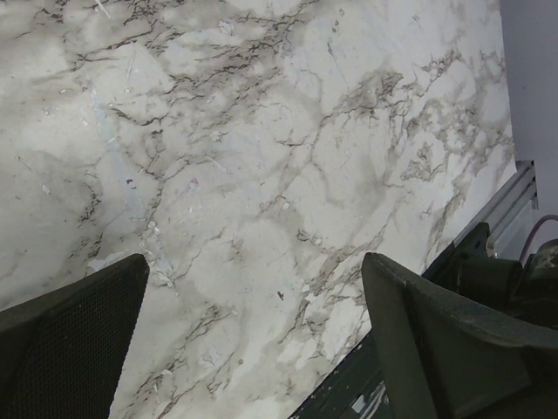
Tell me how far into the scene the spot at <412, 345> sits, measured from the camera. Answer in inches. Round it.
Its depth is about 4 inches.
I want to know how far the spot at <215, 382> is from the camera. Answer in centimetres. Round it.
I'd estimate 24 centimetres.
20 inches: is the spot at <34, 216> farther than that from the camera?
No.
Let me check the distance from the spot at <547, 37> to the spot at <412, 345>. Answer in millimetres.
About 635 millimetres apart.
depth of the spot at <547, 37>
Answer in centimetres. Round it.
About 55 centimetres from the camera.
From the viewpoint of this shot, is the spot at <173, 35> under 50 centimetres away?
Yes.
